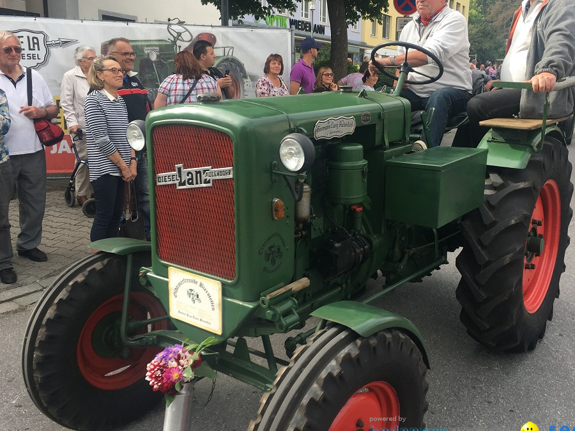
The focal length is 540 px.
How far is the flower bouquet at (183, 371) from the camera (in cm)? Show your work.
Endpoints: (146, 380), (218, 339)
Physical span ≈ 30.7 cm
Span in the image = √((218 - 146)² + (380 - 339)²) = 83 px
Depth = focal length × physical span / span in the image = 540 × 30.7 / 83 = 199.7 cm
